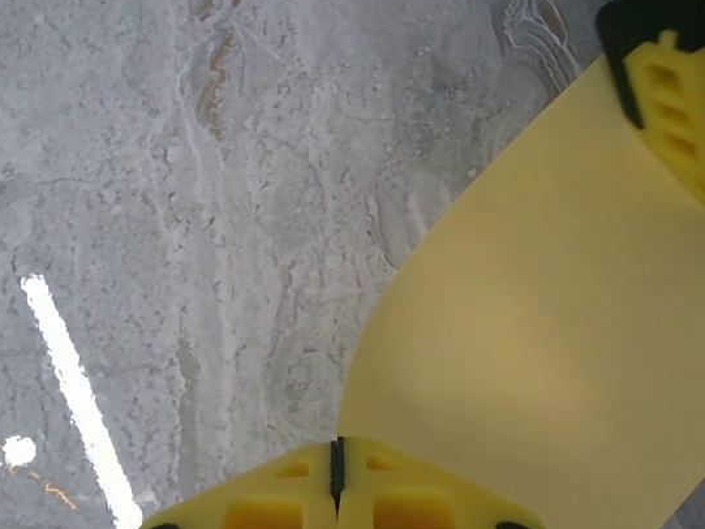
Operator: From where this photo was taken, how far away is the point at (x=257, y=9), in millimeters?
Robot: Roughly 155 mm.
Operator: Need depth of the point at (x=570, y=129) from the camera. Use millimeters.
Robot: Roughly 145 mm.
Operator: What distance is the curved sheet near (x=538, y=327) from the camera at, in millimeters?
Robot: Roughly 131 mm.
